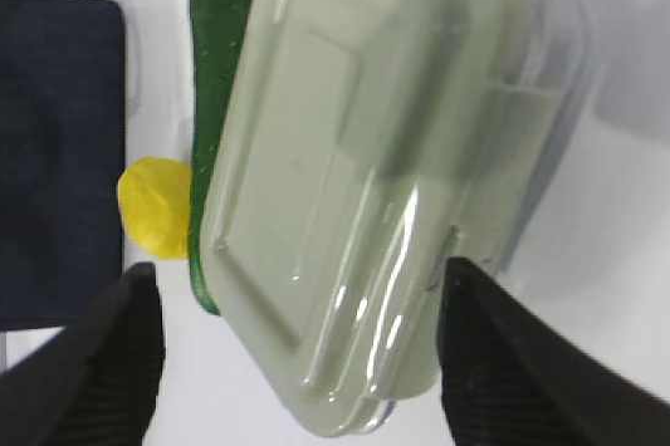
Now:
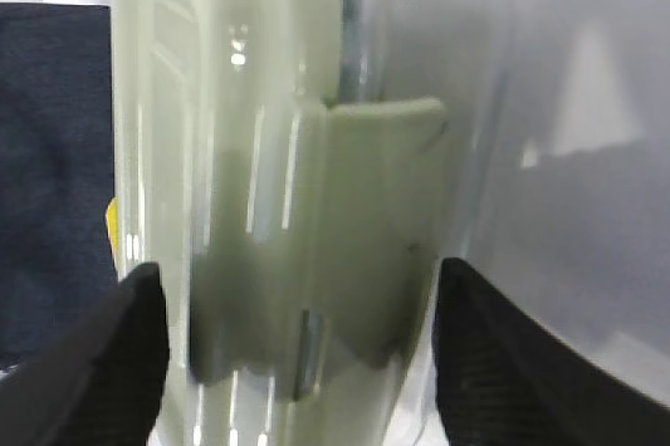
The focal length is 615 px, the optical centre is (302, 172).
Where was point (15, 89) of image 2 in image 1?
[19, 67]
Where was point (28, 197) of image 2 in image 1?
[19, 170]
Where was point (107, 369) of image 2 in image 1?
on the gripper
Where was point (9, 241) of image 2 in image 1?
out of view
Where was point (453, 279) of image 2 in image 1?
on the gripper
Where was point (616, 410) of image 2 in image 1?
on the gripper
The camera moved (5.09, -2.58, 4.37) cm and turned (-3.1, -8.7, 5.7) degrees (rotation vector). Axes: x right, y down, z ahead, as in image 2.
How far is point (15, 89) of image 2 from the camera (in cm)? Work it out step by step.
In image 1: (19, 67)
Lens distortion: small
Corrected for the turn = (19, 67) rotated by (3.1, 8.7, -5.7) degrees = (113, 62)
Parallax in x = 113 - 15 = 98 px
Pixels from centre = 113 - 302 = -189 px
Depth = (focal length × move right - pixels from centre × move ahead) / parallax = (615 × 5.09 - (-189) × 4.37) / 98 = (3130.35 - (-825.93)) / 98 = 3956.28 / 98 = 40.4 cm
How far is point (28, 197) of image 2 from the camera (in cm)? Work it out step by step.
In image 1: (19, 170)
Lens distortion: small
Corrected for the turn = (19, 170) rotated by (3.1, 8.7, -5.7) degrees = (125, 160)
Parallax in x = 125 - 28 = 97 px
Pixels from centre = 125 - 302 = -177 px
Depth = (focal length × move right - pixels from centre × move ahead) / parallax = (615 × 5.09 - (-177) × 4.37) / 97 = (3130.35 - (-773.49)) / 97 = 3903.84 / 97 = 40.2 cm
